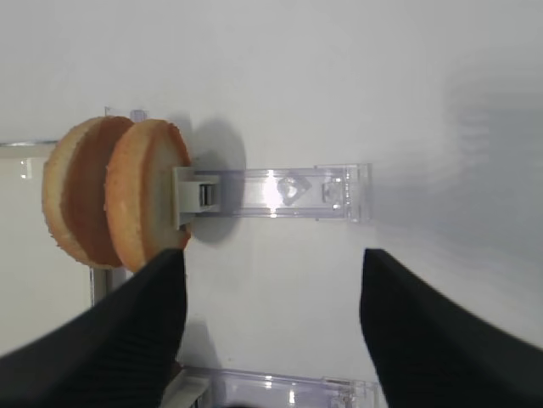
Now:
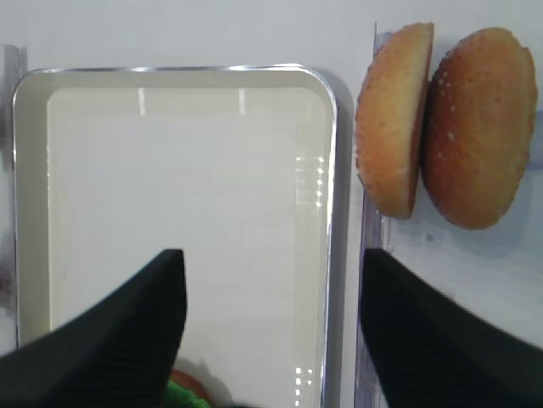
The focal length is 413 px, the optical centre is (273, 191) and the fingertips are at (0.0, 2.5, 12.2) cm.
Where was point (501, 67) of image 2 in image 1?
[122, 157]
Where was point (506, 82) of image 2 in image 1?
[123, 168]
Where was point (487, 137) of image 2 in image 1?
[112, 209]
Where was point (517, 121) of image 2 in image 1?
[130, 196]
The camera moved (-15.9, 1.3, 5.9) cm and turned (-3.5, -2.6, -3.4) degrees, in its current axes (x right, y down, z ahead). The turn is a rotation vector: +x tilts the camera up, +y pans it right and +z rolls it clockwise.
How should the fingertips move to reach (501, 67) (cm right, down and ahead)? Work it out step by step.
In image 1: (122, 157)
Lens distortion: small
With the camera's turn undone = (122, 157) rotated by (3.5, 2.6, 3.4) degrees = (145, 124)
Disparity in x = 145 - 501 = -356 px
Pixels from centre = 145 - 273 = -128 px
Depth = (focal length * move right - pixels from centre * move ahead) / disparity = (413 * (-15.9) - (-128) * 5.9) / (-356) = (-6566.7 - (-755.2)) / (-356) = -5811.5 / (-356) = 16.3 cm
Right of the camera = (x - centre x) * depth / focal length = (501 - 273) * 16.3 / 413 = 9.0 cm
Down from the camera = (y - centre y) * depth / focal length = (67 - 191) * 16.3 / 413 = -4.9 cm
From the fingertips = (right, down, depth) - fingertips = (9.0, -4.9, 16.3) - (0.0, 2.5, 12.2) = (9.0, -7.4, 4.1) cm
If I closed now, would that point be between the fingertips? no
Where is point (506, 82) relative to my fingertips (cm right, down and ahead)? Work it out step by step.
In image 1: (123, 168)
Lens distortion: small
With the camera's turn undone = (123, 168) rotated by (3.5, 2.6, 3.4) degrees = (145, 135)
Disparity in x = 145 - 506 = -361 px
Pixels from centre = 145 - 273 = -128 px
Depth = (focal length * move right - pixels from centre * move ahead) / disparity = (413 * (-15.9) - (-128) * 5.9) / (-361) = (-6566.7 - (-755.2)) / (-361) = -5811.5 / (-361) = 16.1 cm
Right of the camera = (x - centre x) * depth / focal length = (506 - 273) * 16.1 / 413 = 9.1 cm
Down from the camera = (y - centre y) * depth / focal length = (82 - 191) * 16.1 / 413 = -4.2 cm
From the fingertips = (right, down, depth) - fingertips = (9.1, -4.2, 16.1) - (0.0, 2.5, 12.2) = (9.1, -6.7, 3.9) cm
If I closed now, would that point be between the fingertips? no
